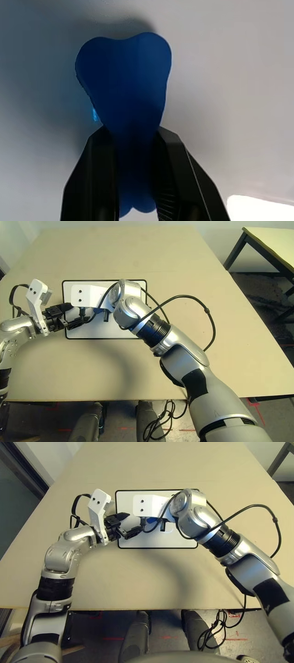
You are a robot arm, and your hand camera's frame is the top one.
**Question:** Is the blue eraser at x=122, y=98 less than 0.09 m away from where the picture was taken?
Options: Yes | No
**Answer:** No

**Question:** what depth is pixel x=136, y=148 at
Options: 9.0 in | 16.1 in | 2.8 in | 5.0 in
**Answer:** 5.0 in

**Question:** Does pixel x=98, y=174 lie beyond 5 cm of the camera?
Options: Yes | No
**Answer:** Yes

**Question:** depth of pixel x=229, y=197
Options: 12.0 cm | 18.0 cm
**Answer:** 18.0 cm

